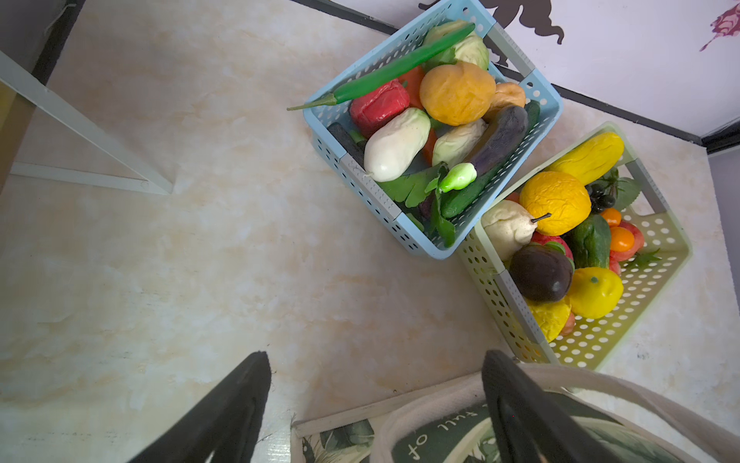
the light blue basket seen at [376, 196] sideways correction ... Right by 0.5 centimeters
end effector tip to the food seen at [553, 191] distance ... 29.8 centimeters
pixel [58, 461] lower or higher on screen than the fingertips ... Lower
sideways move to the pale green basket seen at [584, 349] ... Right by 25.8 centimeters
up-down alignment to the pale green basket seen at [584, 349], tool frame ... Down by 18.5 centimeters
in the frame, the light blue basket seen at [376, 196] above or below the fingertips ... Above
